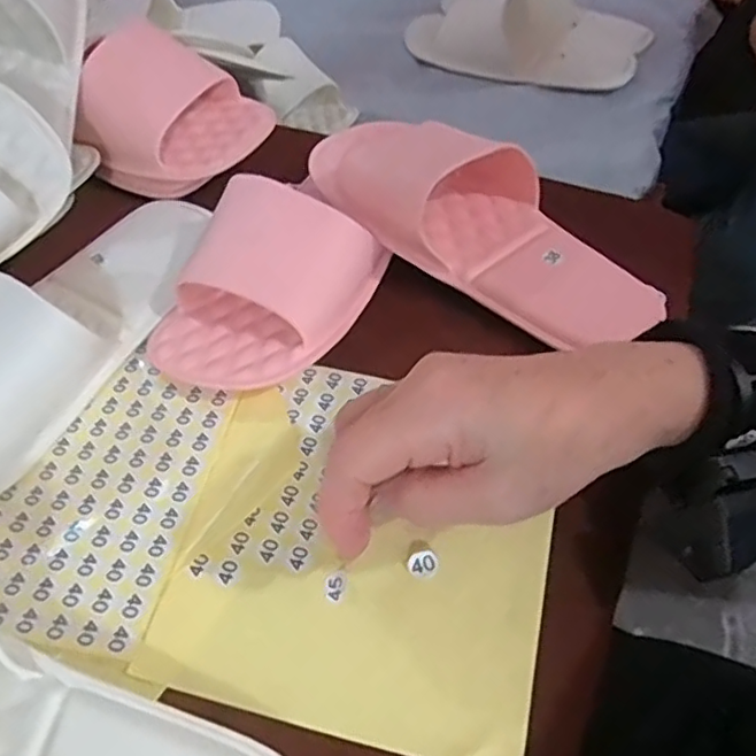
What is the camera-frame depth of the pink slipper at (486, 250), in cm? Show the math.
Opposite edges: (341, 133), (661, 321)
Actual size parallel to the image plane ~ 21.7 cm
Size in the image = sqrt((661 - 341)**2 + (321 - 133)**2) = 371 px
Focal length ~ 680 px
Depth = focal length * actual size / size in the image = 680 * 21.7 / 371 = 39.8 cm
